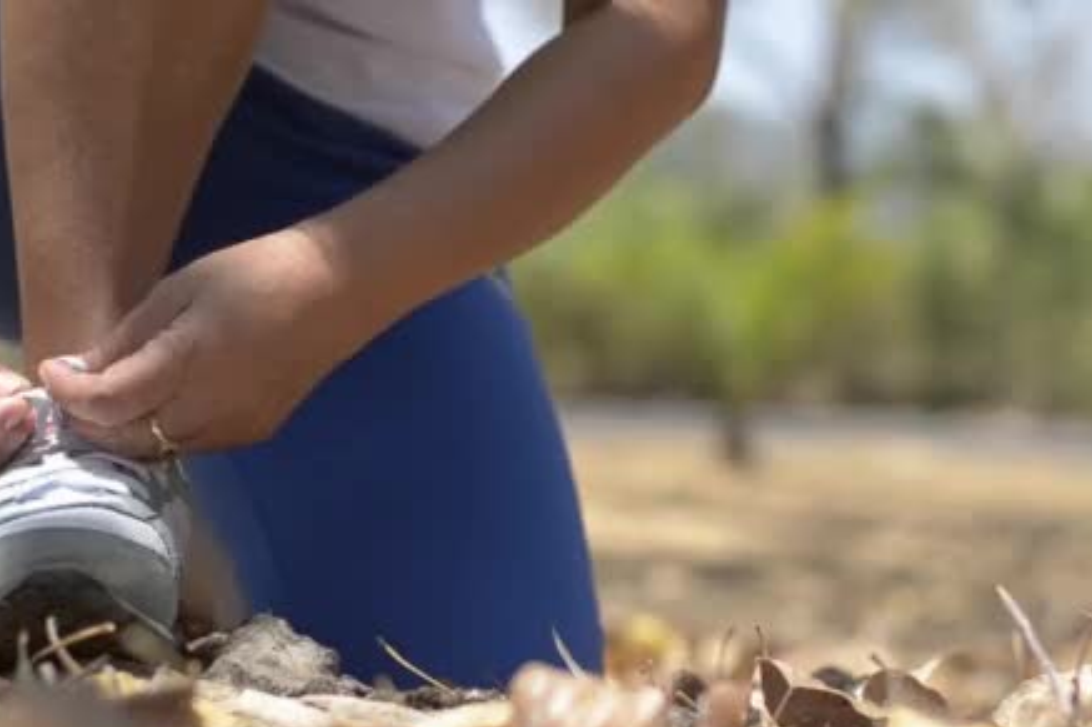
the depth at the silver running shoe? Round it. 1.2 m
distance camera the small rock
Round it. 1.2 m
